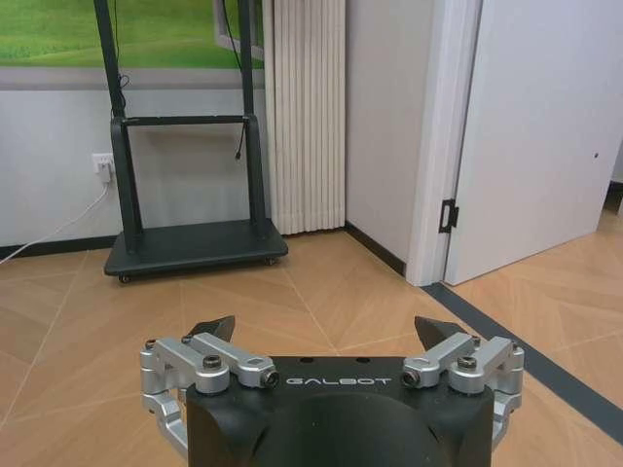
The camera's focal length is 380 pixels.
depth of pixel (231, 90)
Approximately 1.71 m
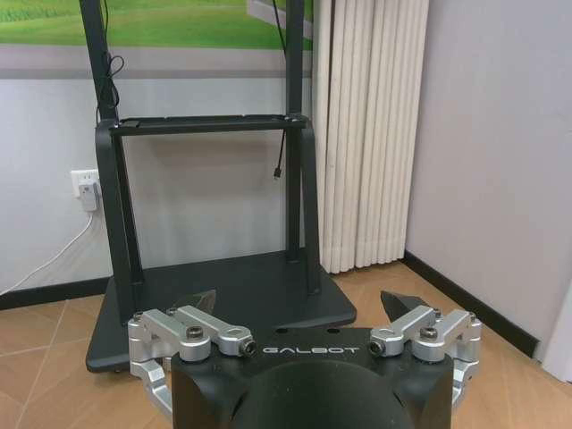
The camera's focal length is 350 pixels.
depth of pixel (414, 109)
Approximately 1.17 m
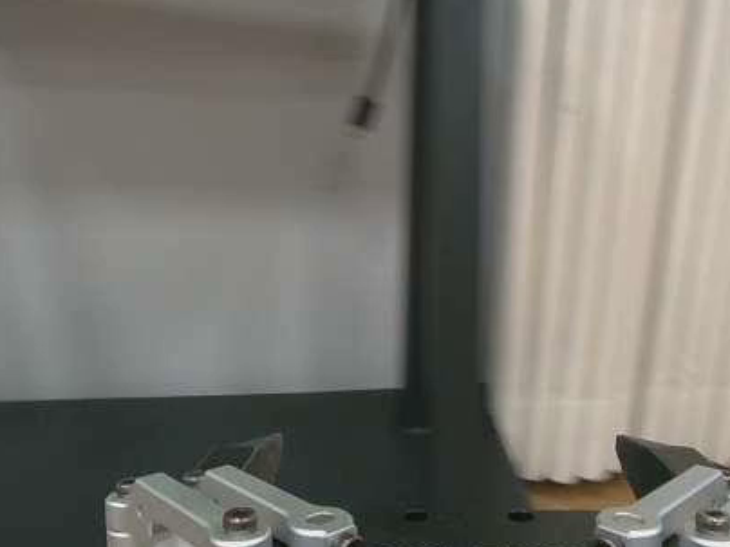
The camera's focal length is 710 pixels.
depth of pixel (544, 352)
Approximately 0.72 m
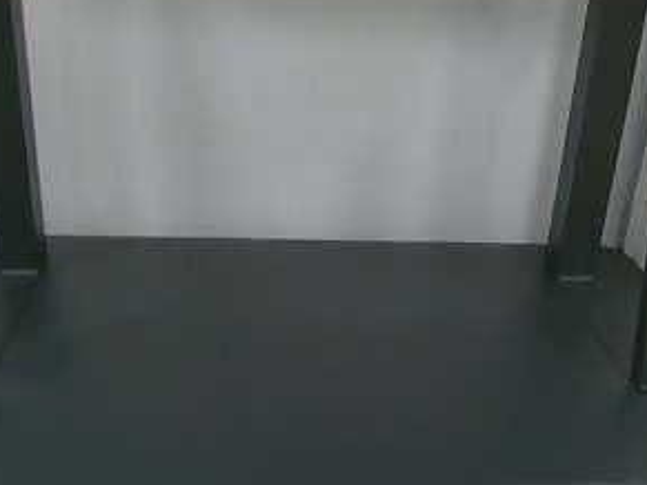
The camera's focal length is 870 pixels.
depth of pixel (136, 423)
Approximately 0.59 m
